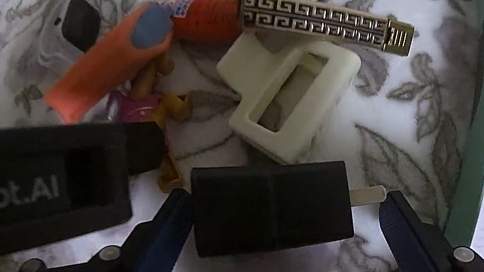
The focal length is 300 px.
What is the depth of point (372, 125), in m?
0.135
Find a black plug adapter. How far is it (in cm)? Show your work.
Position in the image: (274, 214)
Edge pixels: (192, 213), (351, 201)
Size in the image = √((351 - 192)² + (213 - 201)²) = 159 px
Actual size ≈ 5.0 cm
Depth = focal length × actual size / size in the image = 300 × 5.0 / 159 = 9.4 cm
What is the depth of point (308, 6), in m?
0.115
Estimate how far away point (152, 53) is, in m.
0.119
